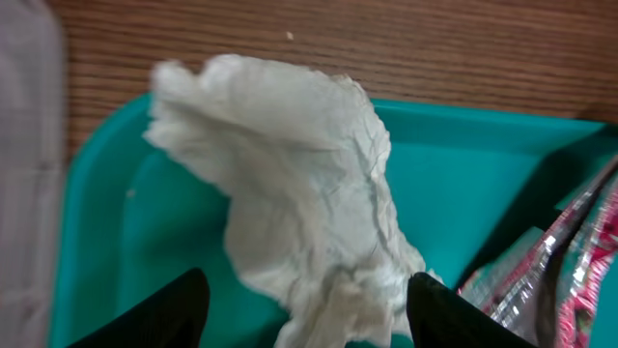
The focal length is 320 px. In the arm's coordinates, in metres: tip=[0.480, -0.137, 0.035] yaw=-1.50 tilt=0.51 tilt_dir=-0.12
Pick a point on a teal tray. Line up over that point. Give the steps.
Teal tray: at (486, 167)
Where the gripper would land: (300, 267)
Gap right in the image: about 0.086 m
Gap up in the image: about 0.040 m
Image right, in the arm's axes = (cos(yaw), sin(yaw)) = (cos(-1.50), sin(-1.50)) = (0.071, -0.997)
Image up, in the arm's axes = (-sin(yaw), cos(yaw)) = (0.997, 0.071)
Move = gap right * image right + gap up * image up = 0.086 * (0.071, -0.997) + 0.040 * (0.997, 0.071) = (0.046, -0.083) m
New position = tip + move = (0.480, -0.137) + (0.046, -0.083) = (0.526, -0.220) m
Length of the move = sqrt(0.046^2 + (-0.083)^2) = 0.095 m
Lined up already (within 0.02 m)? 0.095 >= 0.02, so no
